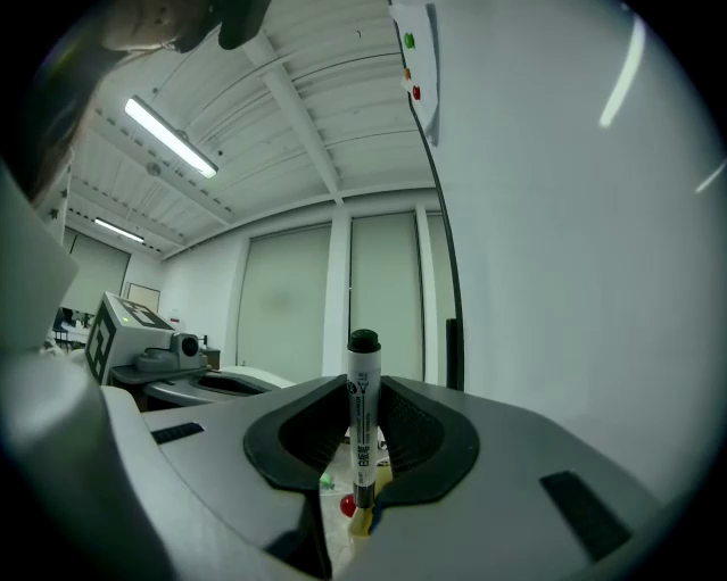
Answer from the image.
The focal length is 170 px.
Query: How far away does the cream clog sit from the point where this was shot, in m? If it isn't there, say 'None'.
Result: None
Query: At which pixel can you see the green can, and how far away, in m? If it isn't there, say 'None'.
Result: None
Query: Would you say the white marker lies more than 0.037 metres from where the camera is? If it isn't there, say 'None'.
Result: yes
